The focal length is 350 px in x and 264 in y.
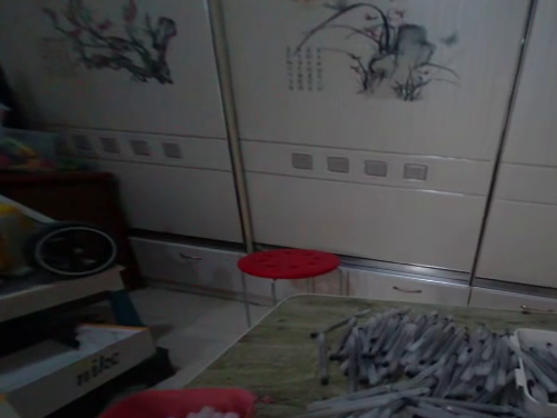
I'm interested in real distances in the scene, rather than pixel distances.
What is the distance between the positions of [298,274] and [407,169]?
62.2 cm

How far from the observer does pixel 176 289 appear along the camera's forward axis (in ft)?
7.105

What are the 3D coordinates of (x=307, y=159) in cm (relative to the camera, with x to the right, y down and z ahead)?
(11.3, -24.7, 149.9)

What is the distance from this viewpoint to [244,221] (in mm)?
1763

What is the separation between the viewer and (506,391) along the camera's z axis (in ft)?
1.161

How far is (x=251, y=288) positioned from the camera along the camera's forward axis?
5.591ft

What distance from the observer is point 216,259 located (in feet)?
6.104

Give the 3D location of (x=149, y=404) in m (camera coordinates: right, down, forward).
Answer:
(-0.136, 0.276, 0.417)

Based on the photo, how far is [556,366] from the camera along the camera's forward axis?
35.0cm

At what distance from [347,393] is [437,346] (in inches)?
6.42

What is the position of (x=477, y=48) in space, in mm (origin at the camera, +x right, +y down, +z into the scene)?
(552, -621, 1040)

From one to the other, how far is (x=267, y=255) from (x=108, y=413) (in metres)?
1.027

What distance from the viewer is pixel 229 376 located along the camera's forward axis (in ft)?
1.745

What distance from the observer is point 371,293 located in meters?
1.428

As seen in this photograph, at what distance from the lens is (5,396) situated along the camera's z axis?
1.021 metres
